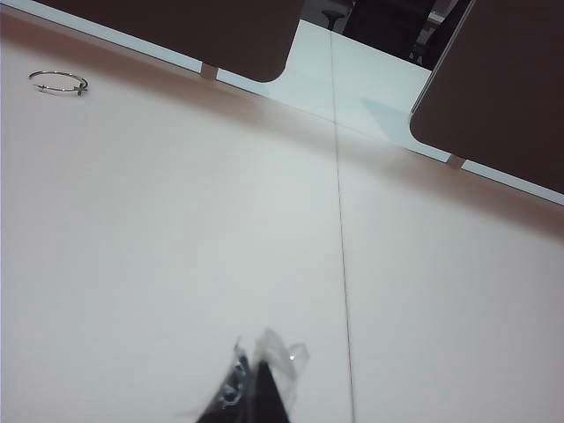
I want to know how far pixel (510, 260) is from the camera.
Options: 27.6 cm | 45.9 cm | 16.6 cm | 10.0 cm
45.9 cm
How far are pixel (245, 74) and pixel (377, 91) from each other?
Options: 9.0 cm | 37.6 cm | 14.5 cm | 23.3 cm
37.6 cm
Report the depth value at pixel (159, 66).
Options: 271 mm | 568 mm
568 mm
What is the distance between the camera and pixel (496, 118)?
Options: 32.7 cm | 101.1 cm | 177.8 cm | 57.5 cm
57.5 cm
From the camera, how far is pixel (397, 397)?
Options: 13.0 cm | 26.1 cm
26.1 cm
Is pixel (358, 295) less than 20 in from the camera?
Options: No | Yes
Yes
